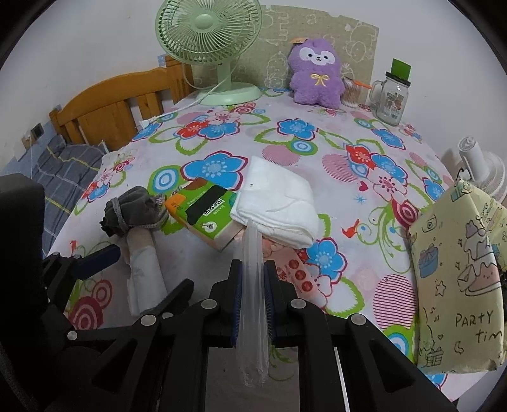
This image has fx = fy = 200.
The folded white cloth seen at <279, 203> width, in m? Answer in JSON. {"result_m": 0.071}
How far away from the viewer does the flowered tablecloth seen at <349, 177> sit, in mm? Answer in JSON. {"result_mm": 233}
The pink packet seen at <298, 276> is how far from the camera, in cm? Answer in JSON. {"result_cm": 14.5}
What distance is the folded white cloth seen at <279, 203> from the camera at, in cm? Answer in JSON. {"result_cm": 15.5}
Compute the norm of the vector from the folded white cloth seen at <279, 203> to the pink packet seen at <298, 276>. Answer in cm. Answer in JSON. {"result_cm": 6.0}
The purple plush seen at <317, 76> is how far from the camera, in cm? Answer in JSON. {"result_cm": 35.1}
